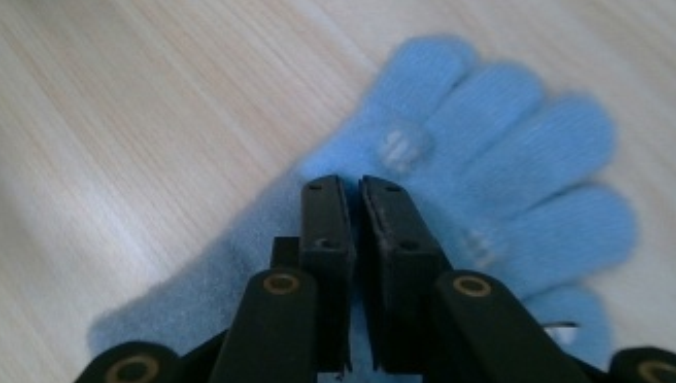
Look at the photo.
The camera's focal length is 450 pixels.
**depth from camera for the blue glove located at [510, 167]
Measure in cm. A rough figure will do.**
13

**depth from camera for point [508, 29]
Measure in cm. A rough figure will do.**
14

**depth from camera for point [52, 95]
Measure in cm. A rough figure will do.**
14

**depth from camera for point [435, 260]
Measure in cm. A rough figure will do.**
7

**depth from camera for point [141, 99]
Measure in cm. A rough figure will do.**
14

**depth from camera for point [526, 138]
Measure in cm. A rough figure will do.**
13

